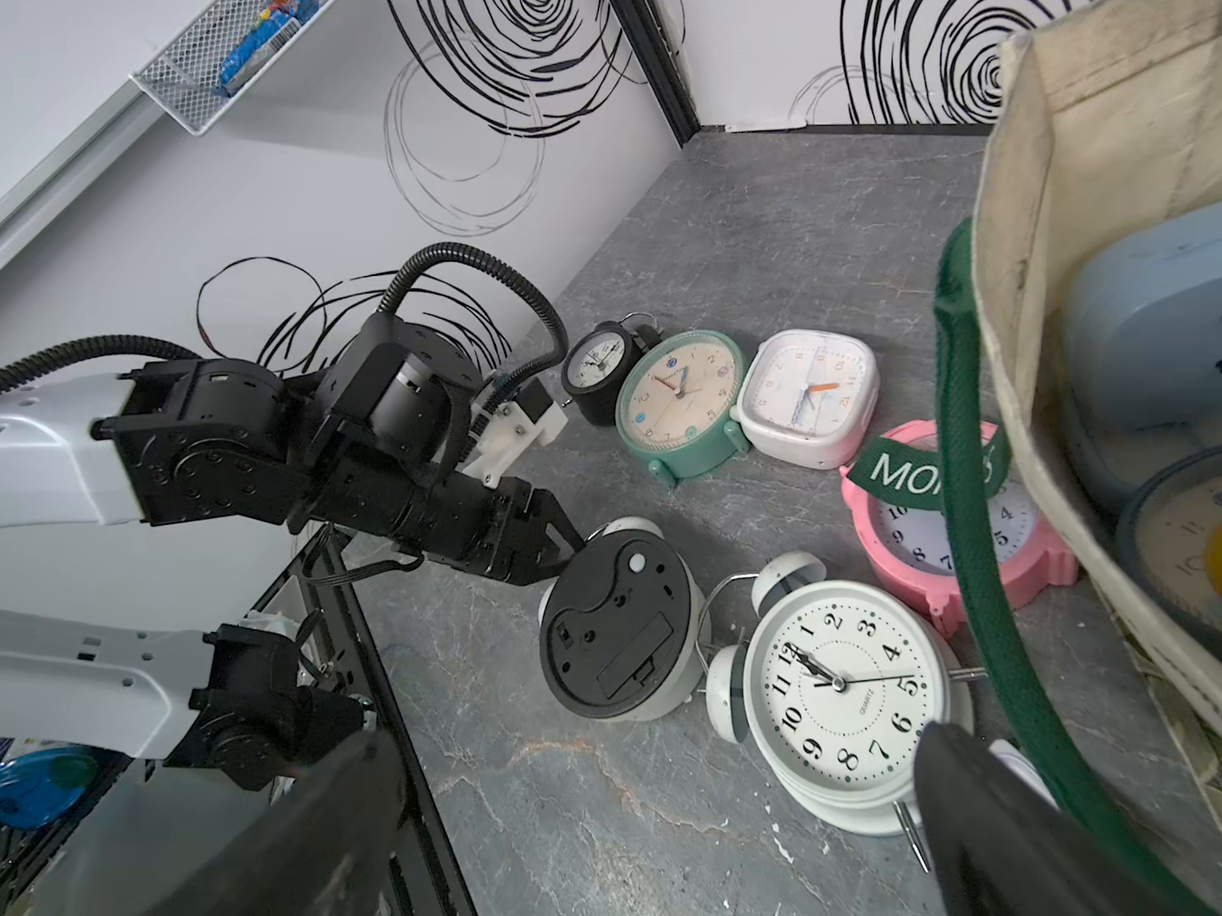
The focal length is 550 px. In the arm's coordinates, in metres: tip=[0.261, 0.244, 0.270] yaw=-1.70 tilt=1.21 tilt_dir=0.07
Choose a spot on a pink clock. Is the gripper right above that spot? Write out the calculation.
Pink clock: at (1044, 562)
Where the gripper would land: (909, 872)
Error right in the picture ≈ 0.104 m
Error up in the picture ≈ 0.116 m
Picture right, in the arm's axes = (cos(yaw), sin(yaw)) = (cos(-1.70), sin(-1.70)) = (-0.129, -0.992)
Picture up, in the arm's axes = (-sin(yaw), cos(yaw)) = (0.992, -0.129)
Move = error right · picture right + error up · picture up = 0.104 · (-0.129, -0.992) + 0.116 · (0.992, -0.129) = (0.102, -0.118) m
Target = tip + move = (0.261, 0.244) + (0.102, -0.118) = (0.363, 0.126) m
Distance to move = √(0.102² + (-0.118)²) = 0.156 m
Lined up (within 0.02 m)? 0.156 ≥ 0.02, so no
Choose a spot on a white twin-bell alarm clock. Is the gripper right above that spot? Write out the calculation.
White twin-bell alarm clock: at (617, 623)
Where the gripper would land: (909, 872)
Error right in the picture ≈ -0.138 m
Error up in the picture ≈ 0.121 m
Picture right, in the arm's axes = (cos(yaw), sin(yaw)) = (cos(-1.70), sin(-1.70)) = (-0.129, -0.992)
Picture up, in the arm's axes = (-sin(yaw), cos(yaw)) = (0.992, -0.129)
Move = error right · picture right + error up · picture up = -0.138 · (-0.129, -0.992) + 0.121 · (0.992, -0.129) = (0.138, 0.121) m
Target = tip + move = (0.261, 0.244) + (0.138, 0.121) = (0.399, 0.365) m
Distance to move = √(0.138² + 0.121²) = 0.184 m
Lined up (within 0.02 m)? 0.184 ≥ 0.02, so no
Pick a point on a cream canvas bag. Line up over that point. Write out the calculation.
Cream canvas bag: at (1166, 118)
Where the gripper would land: (909, 872)
Error right in the picture ≈ 0.172 m
Error up in the picture ≈ 0.191 m
Picture right, in the arm's axes = (cos(yaw), sin(yaw)) = (cos(-1.70), sin(-1.70)) = (-0.129, -0.992)
Picture up, in the arm's axes = (-sin(yaw), cos(yaw)) = (0.992, -0.129)
Move = error right · picture right + error up · picture up = 0.172 · (-0.129, -0.992) + 0.191 · (0.992, -0.129) = (0.167, -0.195) m
Target = tip + move = (0.261, 0.244) + (0.167, -0.195) = (0.428, 0.049) m
Distance to move = √(0.167² + (-0.195)²) = 0.257 m
Already lined up (within 0.02 m)? 0.257 ≥ 0.02, so no
